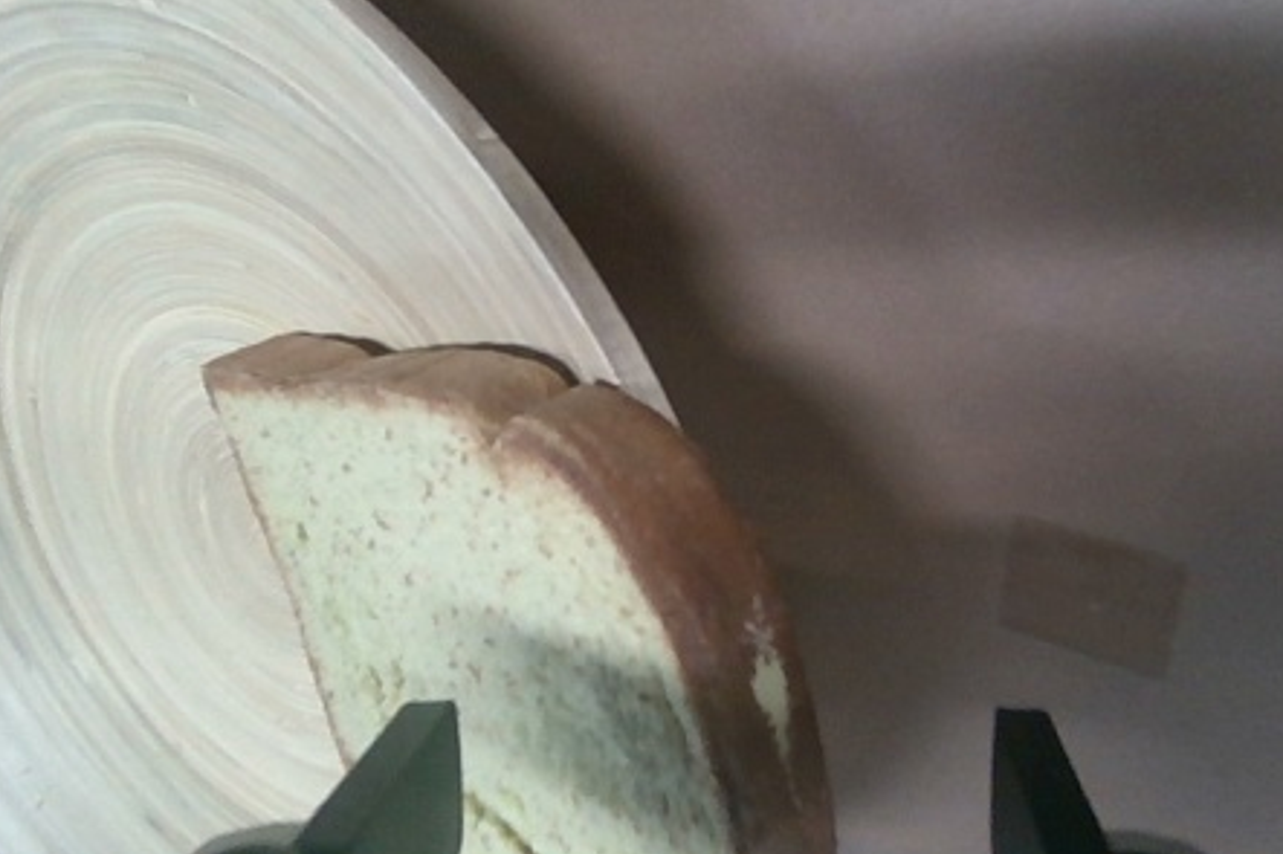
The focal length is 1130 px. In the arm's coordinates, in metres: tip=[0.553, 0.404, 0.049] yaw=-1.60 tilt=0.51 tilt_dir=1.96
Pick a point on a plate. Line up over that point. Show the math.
Plate: at (79, 224)
Where the gripper would land: (735, 754)
Error right in the picture ≈ -0.188 m
Error up in the picture ≈ 0.058 m
Picture right, in the arm's axes = (cos(yaw), sin(yaw)) = (cos(-1.60), sin(-1.60)) = (-0.029, -1.000)
Picture up, in the arm's axes = (-sin(yaw), cos(yaw)) = (1.000, -0.029)
Move = error right × picture right + error up × picture up = -0.188 × (-0.029, -1.000) + 0.058 × (1.000, -0.029) = (0.063, 0.186) m
Target = tip + move = (0.553, 0.404) + (0.063, 0.186) = (0.616, 0.590) m
Distance to move = √(0.063² + 0.186²) = 0.196 m
Lined up to begin with (within 0.02 m)? 0.196 ≥ 0.02, so no
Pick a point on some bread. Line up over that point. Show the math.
Bread: at (502, 629)
Where the gripper would land: (735, 754)
Error right in the picture ≈ -0.037 m
Error up in the picture ≈ 0.014 m
Picture right, in the arm's axes = (cos(yaw), sin(yaw)) = (cos(-1.60), sin(-1.60)) = (-0.029, -1.000)
Picture up, in the arm's axes = (-sin(yaw), cos(yaw)) = (1.000, -0.029)
Move = error right × picture right + error up × picture up = -0.037 × (-0.029, -1.000) + 0.014 × (1.000, -0.029) = (0.015, 0.037) m
Target = tip + move = (0.553, 0.404) + (0.015, 0.037) = (0.568, 0.441) m
Distance to move = √(0.015² + 0.037²) = 0.040 m
Lined up to begin with (within 0.02 m)? 0.040 ≥ 0.02, so no
